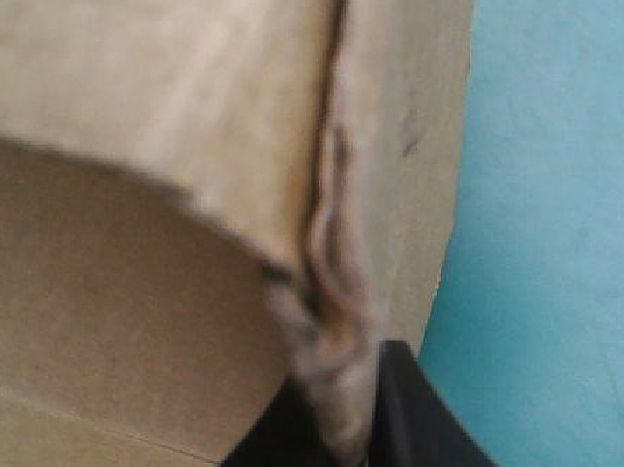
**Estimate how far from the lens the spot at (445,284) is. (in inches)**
10.3

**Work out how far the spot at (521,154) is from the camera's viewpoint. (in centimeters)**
25.6

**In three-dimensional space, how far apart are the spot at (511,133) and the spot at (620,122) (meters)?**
0.039

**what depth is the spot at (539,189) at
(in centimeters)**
25.5

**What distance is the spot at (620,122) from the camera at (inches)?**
9.8

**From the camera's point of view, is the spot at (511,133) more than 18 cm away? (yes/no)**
Yes

